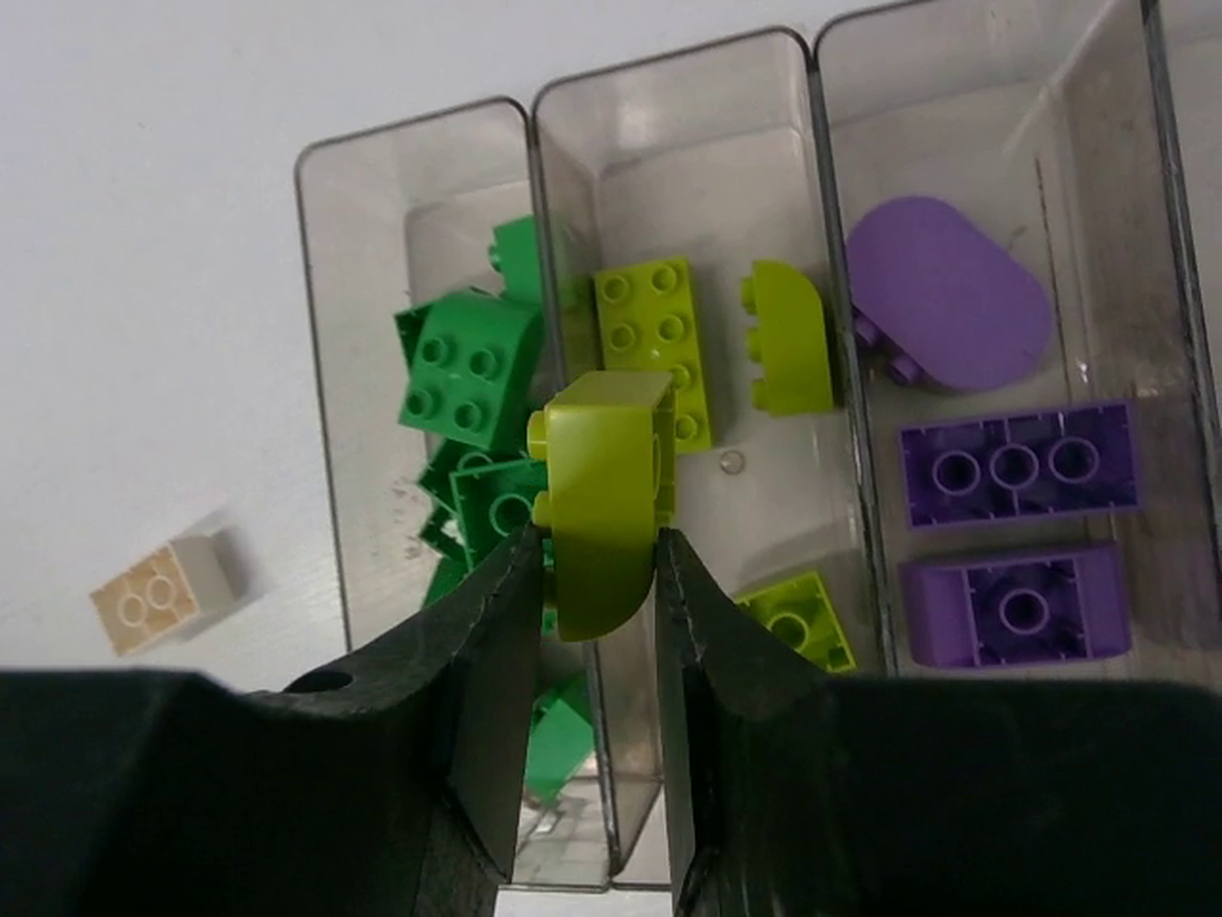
> Should a gripper that must stay clear of the purple brick @ <1028, 606> avoid moving right from the tan lego @ <180, 583>, as seen by the camera?
Yes.
> From the camera's view, the space between the tan lego @ <180, 583> and the purple brick @ <1028, 606> lies on which side of the tan lego @ <180, 583>, right or left?
Right.
> To crop the yellow-green lego @ <604, 434> out of the photo while keeping the tan lego @ <180, 583>, which edge should you trim from: top or bottom?
Top.
